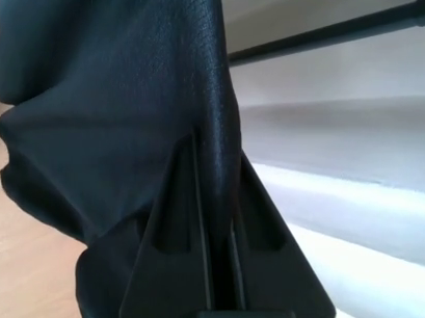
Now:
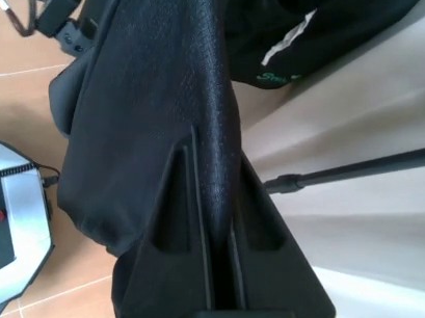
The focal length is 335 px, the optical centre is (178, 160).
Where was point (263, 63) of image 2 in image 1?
out of view
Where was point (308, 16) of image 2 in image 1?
out of view
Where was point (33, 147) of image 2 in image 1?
out of view
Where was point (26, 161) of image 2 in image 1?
out of view
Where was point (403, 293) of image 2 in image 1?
[294, 177]
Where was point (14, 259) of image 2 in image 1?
out of view
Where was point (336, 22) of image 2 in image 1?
out of view
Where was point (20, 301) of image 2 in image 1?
out of view
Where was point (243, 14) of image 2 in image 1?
out of view
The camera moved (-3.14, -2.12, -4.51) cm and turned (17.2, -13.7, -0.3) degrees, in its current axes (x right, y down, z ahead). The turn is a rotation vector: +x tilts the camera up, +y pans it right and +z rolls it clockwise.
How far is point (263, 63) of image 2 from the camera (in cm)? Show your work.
Match in image 1: out of view, so can't triangulate
Depth by eye ≈ 64.0 cm
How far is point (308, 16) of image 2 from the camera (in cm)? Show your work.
Match in image 1: out of view, so can't triangulate
Depth by eye ≈ 47.4 cm
